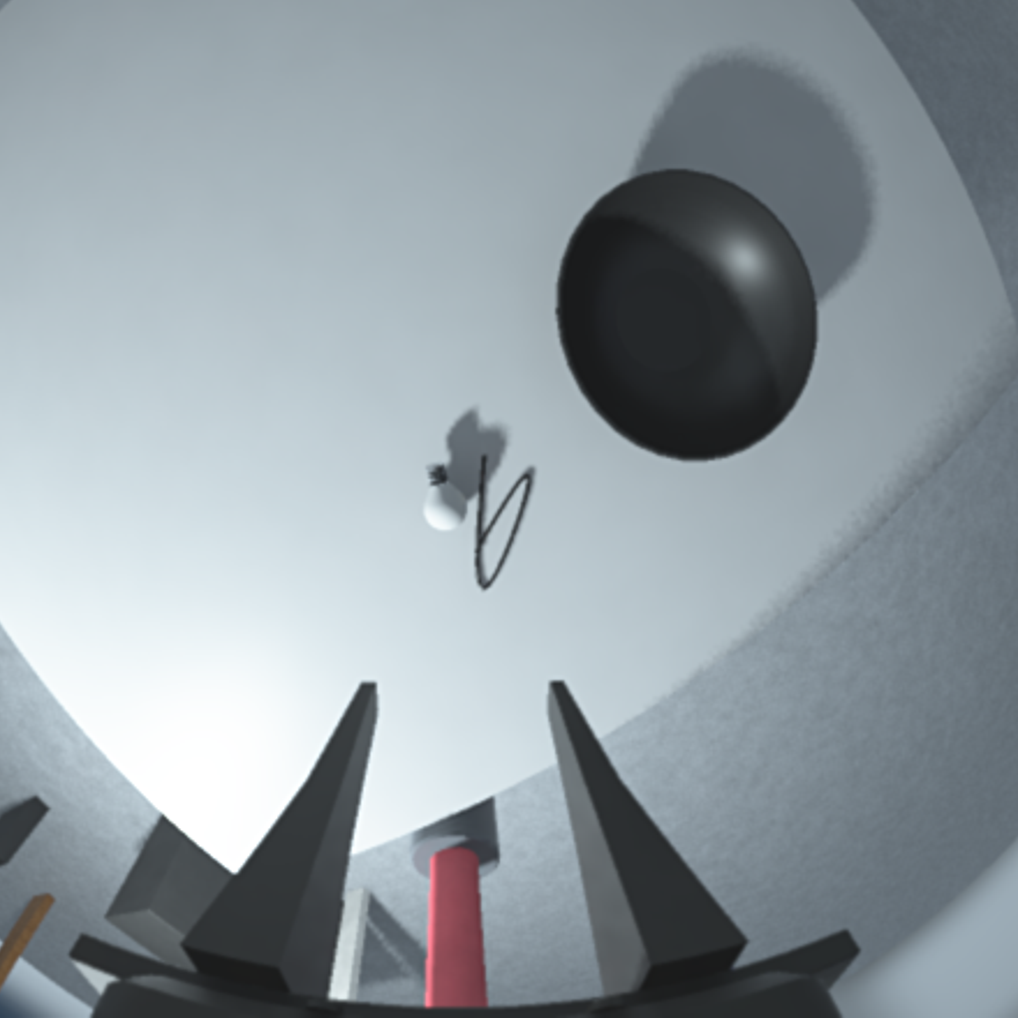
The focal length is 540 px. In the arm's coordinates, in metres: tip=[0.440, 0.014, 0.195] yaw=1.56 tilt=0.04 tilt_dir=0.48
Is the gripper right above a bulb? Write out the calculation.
Bulb: pixel (443, 500)
Going straight down, the gripper lands at: (456, 499)
Offset right in the image ≈ -0.009 m
Offset up in the image ≈ -0.001 m
Image right, in the arm's axes = (cos(yaw), sin(yaw)) = (cos(1.56), sin(1.56)) = (0.011, 1.000)
Image up, in the arm's axes = (-sin(yaw), cos(yaw)) = (-1.000, 0.011)
Move = offset right × image right + offset up × image up = -0.009 × (0.011, 1.000) + (-0.001) × (-1.000, 0.011) = (0.001, -0.009) m
Goal = tip + move = (0.440, 0.014) + (0.001, -0.009) = (0.441, 0.005) m
Distance to move = √(0.001² + (-0.009)²) = 0.009 m
Lined up (within 0.02 m)? 0.009 < 0.02, so yes
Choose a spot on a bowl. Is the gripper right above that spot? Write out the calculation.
Bowl: pixel (685, 315)
Going straight down, the gripper lands at: (456, 499)
Offset right in the image ≈ 0.167 m
Offset up in the image ≈ 0.130 m
Image right, in the arm's axes = (cos(yaw), sin(yaw)) = (cos(1.56), sin(1.56)) = (0.011, 1.000)
Image up, in the arm's axes = (-sin(yaw), cos(yaw)) = (-1.000, 0.011)
Move = offset right × image right + offset up × image up = 0.167 × (0.011, 1.000) + 0.130 × (-1.000, 0.011) = (-0.128, 0.168) m
Goal = tip + move = (0.440, 0.014) + (-0.128, 0.168) = (0.312, 0.182) m
Distance to move = √((-0.128)² + 0.168²) = 0.211 m
Lined up (within 0.02 m)? 0.211 ≥ 0.02, so no
